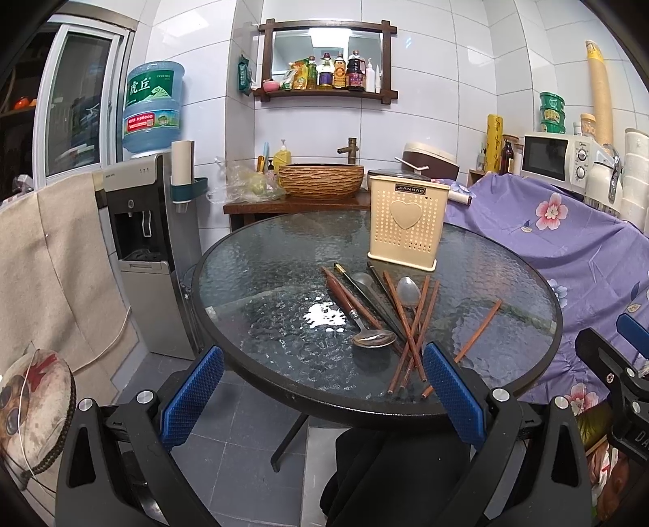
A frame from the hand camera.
> Estimate the camera's range to the woven basin at (316, 182). Round it. Say it as you would aloud.
Thirty-seven inches.
> Estimate the physical length of the woven basin at (316, 182) from the picture. Round it. Say it as you would aloud.
Fourteen inches.
